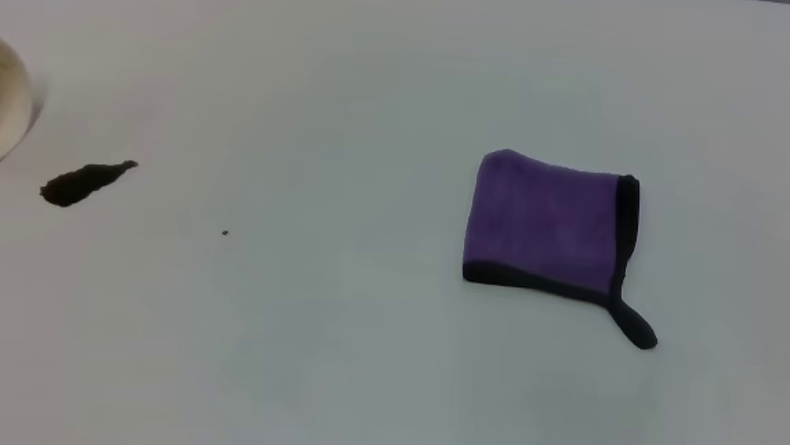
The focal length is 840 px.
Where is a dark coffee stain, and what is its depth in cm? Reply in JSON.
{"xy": [84, 183], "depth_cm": 61.1}
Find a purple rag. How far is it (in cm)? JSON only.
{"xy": [544, 224], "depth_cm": 58.8}
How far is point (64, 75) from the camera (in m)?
0.67
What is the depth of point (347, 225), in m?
0.60
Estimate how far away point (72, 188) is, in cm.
60.8
